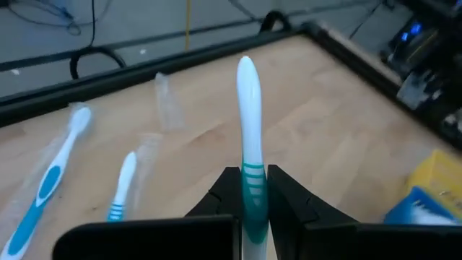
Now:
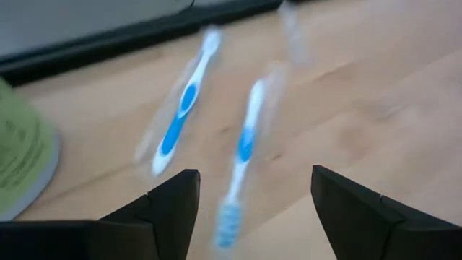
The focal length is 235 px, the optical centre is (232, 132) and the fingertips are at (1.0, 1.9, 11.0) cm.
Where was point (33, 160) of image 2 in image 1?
out of view
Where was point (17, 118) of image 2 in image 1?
out of view
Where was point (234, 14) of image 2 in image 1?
[107, 88]
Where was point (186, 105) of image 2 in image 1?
[47, 190]
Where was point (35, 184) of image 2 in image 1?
out of view
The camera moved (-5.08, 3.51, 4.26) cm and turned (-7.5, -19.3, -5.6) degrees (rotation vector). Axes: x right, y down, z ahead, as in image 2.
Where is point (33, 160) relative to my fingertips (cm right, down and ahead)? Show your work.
In image 1: out of view, so can't triangulate
Estimated depth ≈ 15.7 cm
Right of the camera ≈ -13.5 cm
Down from the camera ≈ 1.9 cm
From the fingertips = (right, down, depth) - fingertips = (-13.5, 1.9, 15.7) - (1.0, 1.9, 11.0) = (-14.5, 0.0, 4.7) cm
Would closing now pinch that exact spot? no
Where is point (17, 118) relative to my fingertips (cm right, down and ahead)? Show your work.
In image 1: out of view, so can't triangulate
Estimated depth ≈ 14.0 cm
Right of the camera ≈ -13.0 cm
Down from the camera ≈ -0.8 cm
From the fingertips = (right, down, depth) - fingertips = (-13.0, -0.8, 14.0) - (1.0, 1.9, 11.0) = (-14.0, -2.7, 3.0) cm
Would closing now pinch that exact spot? no
